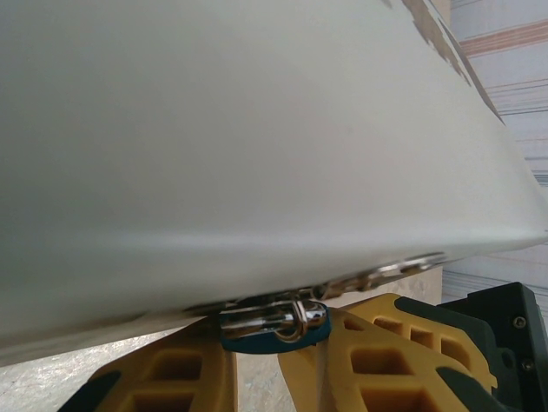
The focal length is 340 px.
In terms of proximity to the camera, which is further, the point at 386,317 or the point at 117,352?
the point at 117,352

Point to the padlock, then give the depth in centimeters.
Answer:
[274,337], 7.1 centimeters

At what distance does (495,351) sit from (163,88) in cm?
13.7

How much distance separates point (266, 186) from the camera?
53 millimetres

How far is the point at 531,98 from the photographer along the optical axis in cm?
53.3

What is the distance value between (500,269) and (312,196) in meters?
0.67

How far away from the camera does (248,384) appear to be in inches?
9.78

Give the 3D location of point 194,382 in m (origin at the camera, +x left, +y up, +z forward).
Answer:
(0.014, -0.031, 0.060)

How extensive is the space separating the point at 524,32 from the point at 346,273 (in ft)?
2.17

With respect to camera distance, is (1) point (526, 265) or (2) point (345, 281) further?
(1) point (526, 265)

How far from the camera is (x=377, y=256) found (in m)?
0.07

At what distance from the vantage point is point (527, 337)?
4.99 inches

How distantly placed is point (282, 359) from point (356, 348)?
50 millimetres

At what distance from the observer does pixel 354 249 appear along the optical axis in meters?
0.06

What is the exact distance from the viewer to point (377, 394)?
0.06 metres

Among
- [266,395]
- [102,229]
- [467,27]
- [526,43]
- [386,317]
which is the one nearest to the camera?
[102,229]

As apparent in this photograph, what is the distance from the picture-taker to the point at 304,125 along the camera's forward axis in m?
0.06

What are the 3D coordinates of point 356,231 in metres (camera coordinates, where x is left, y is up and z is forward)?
(-0.015, -0.005, 0.061)
